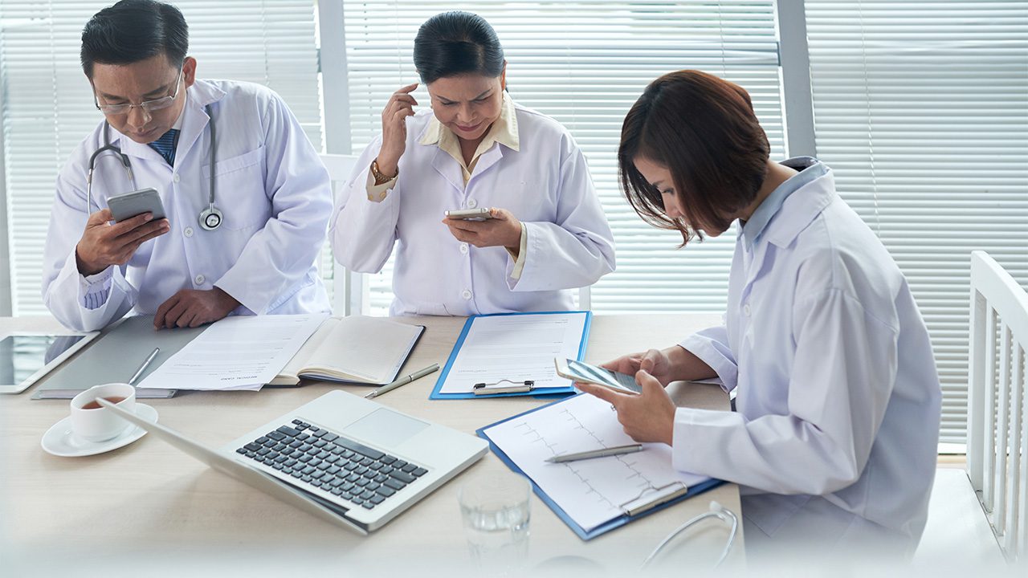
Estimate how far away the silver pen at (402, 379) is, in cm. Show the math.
Edges: (366, 398), (440, 365)
True size across the view ≈ 14.6 cm
Size in the image = √((440 − 366)² + (398 − 365)²) = 81 px
Focal length ≈ 770 px
Depth = focal length × true size / size in the image = 770 × 14.6 / 81 = 138.8 cm
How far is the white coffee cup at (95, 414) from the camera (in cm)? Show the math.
Edges: (70, 407), (134, 407)
True size across the view ≈ 10.1 cm
Size in the image = 134 − 70 = 64 px
Depth = focal length × true size / size in the image = 770 × 10.1 / 64 = 121.5 cm
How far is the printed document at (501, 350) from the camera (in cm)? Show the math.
Edges: (431, 397), (590, 312)
True size across the view ≈ 34.7 cm
Size in the image = √((590 − 431)² + (397 − 312)²) = 180 px
Depth = focal length × true size / size in the image = 770 × 34.7 / 180 = 148.4 cm
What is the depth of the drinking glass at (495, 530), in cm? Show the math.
Edges: (496, 469), (496, 575)
True size across the view ≈ 10.5 cm
Size in the image = 575 − 469 = 106 px
Depth = focal length × true size / size in the image = 770 × 10.5 / 106 = 76.3 cm
